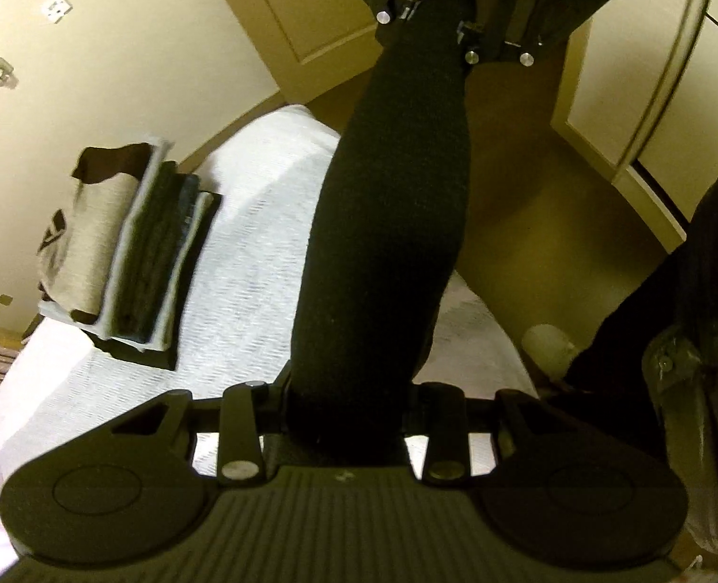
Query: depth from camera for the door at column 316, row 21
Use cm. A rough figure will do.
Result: 109
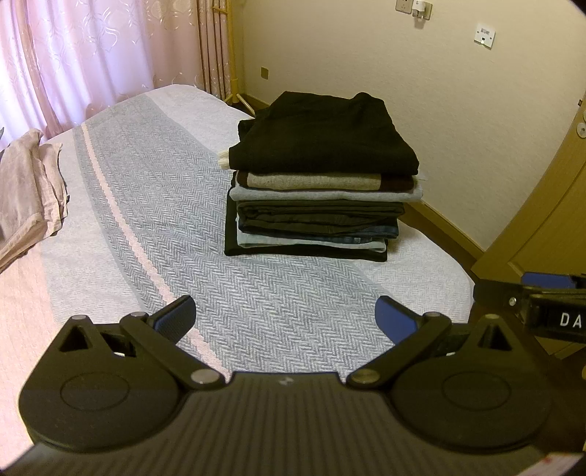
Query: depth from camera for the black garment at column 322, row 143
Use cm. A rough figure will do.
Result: 38
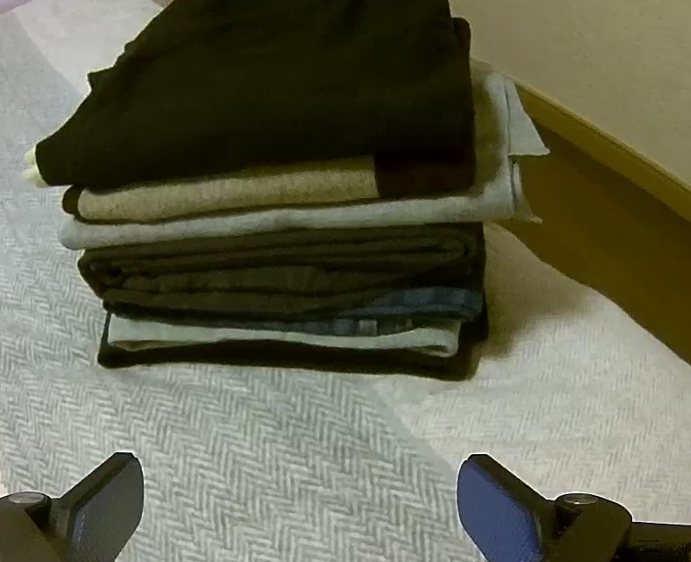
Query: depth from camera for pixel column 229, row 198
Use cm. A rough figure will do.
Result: 40
